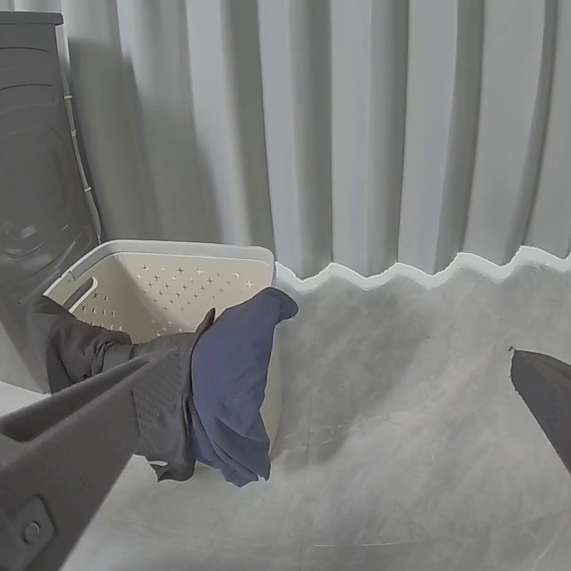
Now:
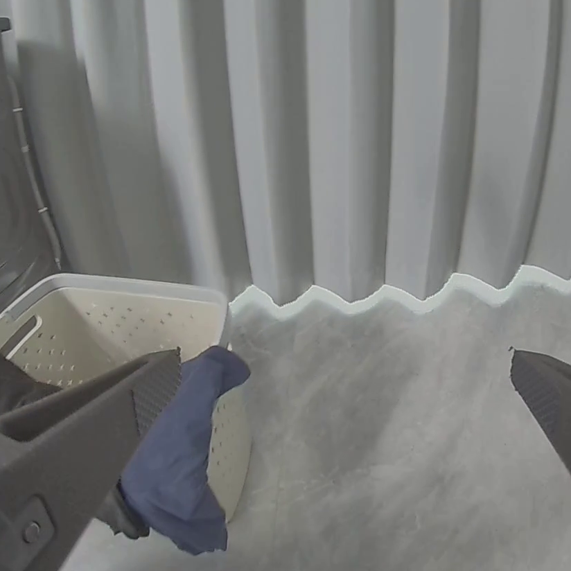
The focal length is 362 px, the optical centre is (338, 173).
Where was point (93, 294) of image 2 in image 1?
[145, 257]
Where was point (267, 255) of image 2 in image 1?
[292, 233]
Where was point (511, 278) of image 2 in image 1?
[512, 257]
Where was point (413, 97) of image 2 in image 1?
[425, 91]
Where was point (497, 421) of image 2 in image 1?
[500, 376]
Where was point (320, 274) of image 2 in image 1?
[339, 252]
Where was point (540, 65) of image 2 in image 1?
[537, 64]
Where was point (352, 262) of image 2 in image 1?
[369, 240]
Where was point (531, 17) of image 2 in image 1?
[528, 22]
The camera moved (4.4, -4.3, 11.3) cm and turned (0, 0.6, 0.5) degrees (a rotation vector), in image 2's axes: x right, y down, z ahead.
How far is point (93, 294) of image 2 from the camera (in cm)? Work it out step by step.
In image 1: (145, 257)
Lens distortion: too large to triangulate
Depth by eye ~ 54.1 cm
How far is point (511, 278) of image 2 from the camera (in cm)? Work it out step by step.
In image 1: (512, 257)
Lens distortion: too large to triangulate
Depth by eye ~ 99.2 cm
